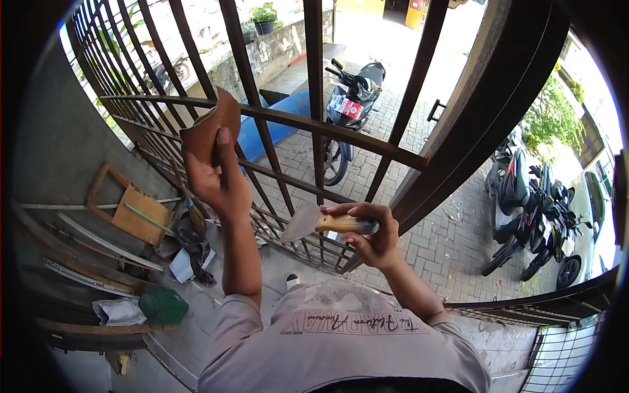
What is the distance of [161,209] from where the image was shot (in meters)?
1.365

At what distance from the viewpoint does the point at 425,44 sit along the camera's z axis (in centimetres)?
12.2

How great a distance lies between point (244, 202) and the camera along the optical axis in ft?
0.805

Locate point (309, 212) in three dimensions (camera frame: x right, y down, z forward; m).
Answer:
(-0.018, 0.023, 0.362)

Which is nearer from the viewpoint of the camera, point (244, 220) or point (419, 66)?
point (419, 66)

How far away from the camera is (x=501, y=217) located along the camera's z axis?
152.1 centimetres

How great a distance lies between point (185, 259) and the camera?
49.38 inches

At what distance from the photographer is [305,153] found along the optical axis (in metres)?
2.177

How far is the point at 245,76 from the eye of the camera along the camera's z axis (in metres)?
0.245

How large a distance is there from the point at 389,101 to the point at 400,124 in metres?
3.169

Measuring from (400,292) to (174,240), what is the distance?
5.562 feet

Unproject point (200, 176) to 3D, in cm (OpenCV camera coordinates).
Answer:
(-13.3, -2.6, 19.6)

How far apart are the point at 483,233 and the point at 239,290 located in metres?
2.495

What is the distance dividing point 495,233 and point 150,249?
3315 mm

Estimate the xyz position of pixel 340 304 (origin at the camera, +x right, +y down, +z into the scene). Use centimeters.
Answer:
(3.6, 18.5, 31.9)

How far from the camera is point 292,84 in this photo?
2.162 meters

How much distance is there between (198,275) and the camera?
1302 millimetres

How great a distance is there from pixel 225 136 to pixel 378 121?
2641mm

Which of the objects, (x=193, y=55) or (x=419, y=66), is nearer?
(x=419, y=66)

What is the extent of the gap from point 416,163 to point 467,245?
2.095 metres
